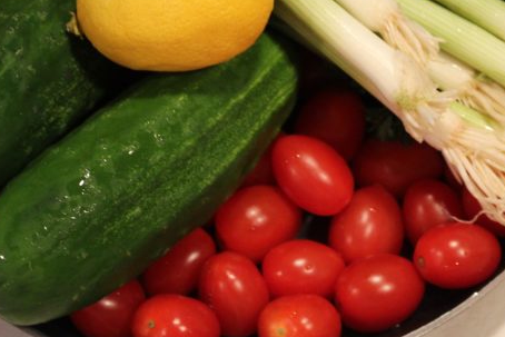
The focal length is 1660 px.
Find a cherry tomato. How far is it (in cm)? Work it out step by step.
Location: (257, 220)
Endpoints: (216, 231), (299, 210)
Size in pixels = √((299 - 216)² + (231 - 210)²) = 86 px
Physical size ≈ 3.4 cm
Distance from the camera = focal length × physical size / size in pixels = 1660 × 3.4 / 86 = 65.6 cm
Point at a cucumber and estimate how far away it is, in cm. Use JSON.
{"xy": [127, 184], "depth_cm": 59.2}
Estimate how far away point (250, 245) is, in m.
0.642
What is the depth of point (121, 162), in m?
0.595
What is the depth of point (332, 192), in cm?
63.5
